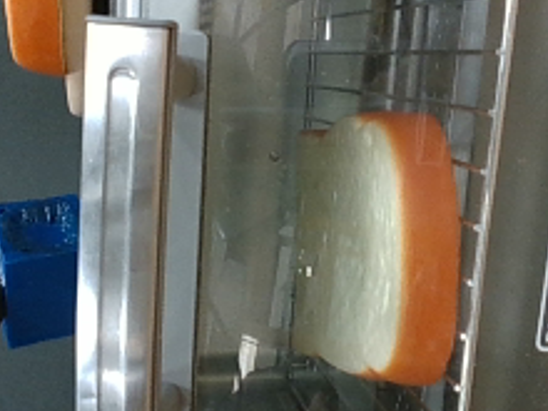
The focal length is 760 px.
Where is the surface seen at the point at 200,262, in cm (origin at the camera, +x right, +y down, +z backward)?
(-2.4, 1.9, -24.6)

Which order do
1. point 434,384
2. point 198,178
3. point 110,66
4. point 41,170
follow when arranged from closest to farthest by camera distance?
point 110,66 < point 198,178 < point 434,384 < point 41,170

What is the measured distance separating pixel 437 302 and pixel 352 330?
4.9cm

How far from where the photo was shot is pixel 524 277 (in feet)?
0.827

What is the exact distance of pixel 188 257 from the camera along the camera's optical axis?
24.0 cm

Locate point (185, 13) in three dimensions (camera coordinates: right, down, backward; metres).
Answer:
(-0.026, -0.057, -0.227)

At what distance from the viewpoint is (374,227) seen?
268 mm

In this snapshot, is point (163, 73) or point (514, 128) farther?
point (514, 128)

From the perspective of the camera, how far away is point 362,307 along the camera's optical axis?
278mm

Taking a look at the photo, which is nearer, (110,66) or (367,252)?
(110,66)

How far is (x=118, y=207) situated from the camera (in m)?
0.188

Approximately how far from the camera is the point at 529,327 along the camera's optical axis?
0.843ft

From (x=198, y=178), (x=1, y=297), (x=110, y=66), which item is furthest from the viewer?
(x=1, y=297)

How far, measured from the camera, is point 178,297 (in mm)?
243

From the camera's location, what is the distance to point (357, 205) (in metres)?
0.284

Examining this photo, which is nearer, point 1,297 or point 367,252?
point 367,252

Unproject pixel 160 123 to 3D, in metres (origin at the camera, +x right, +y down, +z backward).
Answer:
(-0.028, -0.020, -0.187)

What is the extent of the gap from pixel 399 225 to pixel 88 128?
11.0 centimetres

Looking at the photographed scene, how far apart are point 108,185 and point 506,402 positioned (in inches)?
6.31

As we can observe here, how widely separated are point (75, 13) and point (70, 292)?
0.380 ft

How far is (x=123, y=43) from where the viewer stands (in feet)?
0.602

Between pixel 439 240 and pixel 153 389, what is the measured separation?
0.104 metres

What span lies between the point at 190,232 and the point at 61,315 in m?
0.118
